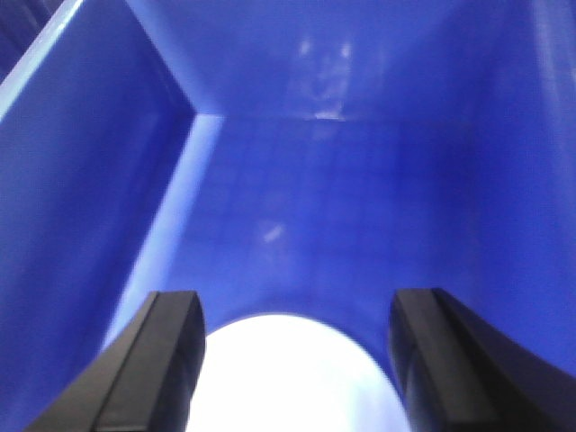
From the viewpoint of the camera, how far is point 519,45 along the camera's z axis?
311 millimetres

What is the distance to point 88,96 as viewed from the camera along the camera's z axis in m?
0.357

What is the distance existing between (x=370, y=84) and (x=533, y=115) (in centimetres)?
16.4

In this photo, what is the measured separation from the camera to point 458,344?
89 mm

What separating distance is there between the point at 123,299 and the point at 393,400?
0.233 meters

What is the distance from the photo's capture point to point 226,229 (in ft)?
1.368

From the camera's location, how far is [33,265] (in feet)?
1.027

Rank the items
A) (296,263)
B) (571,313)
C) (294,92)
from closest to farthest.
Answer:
(571,313), (296,263), (294,92)

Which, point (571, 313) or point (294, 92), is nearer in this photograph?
point (571, 313)

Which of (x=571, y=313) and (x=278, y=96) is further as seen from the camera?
(x=278, y=96)

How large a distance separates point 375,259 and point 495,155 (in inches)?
4.93

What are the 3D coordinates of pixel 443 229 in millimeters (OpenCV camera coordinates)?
(134, 25, 382)

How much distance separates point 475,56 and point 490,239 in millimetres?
153

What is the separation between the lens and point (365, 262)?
1.230 ft

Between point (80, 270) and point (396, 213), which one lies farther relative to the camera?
point (396, 213)

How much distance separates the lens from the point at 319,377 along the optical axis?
310mm

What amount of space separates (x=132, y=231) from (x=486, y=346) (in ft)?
1.253

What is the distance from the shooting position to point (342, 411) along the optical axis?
0.978 feet

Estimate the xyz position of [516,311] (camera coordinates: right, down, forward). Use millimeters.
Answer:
(140, 67, 273)

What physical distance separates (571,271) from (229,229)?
0.280m

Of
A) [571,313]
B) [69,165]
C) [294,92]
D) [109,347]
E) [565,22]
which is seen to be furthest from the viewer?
[294,92]

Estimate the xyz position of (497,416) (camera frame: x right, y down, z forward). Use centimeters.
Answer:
(3.3, 3.3, 6.9)

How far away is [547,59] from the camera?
263 mm
